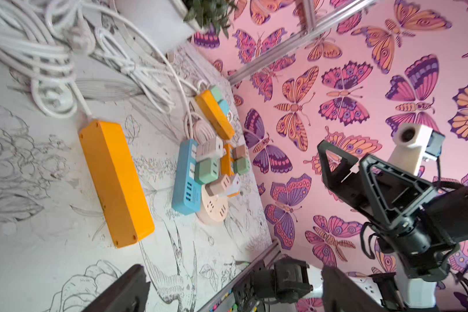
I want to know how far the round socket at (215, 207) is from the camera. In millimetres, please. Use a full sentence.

The round socket at (215, 207) has a depth from the camera of 445 millimetres.

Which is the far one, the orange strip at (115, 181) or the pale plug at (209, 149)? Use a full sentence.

Between the orange strip at (115, 181) and the pale plug at (209, 149), the object deeper in the scene is the pale plug.

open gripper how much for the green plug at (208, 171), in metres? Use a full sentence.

Measured across, the green plug at (208, 171) comes to 0.053 metres.

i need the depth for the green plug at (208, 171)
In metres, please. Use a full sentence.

Measured from the camera, the green plug at (208, 171) is 0.399 metres away.

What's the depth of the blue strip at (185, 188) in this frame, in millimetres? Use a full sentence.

The camera is separated from the blue strip at (185, 188) by 376 millimetres.

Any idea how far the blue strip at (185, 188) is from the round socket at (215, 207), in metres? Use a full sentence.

The distance from the blue strip at (185, 188) to the round socket at (215, 207) is 0.099 metres.

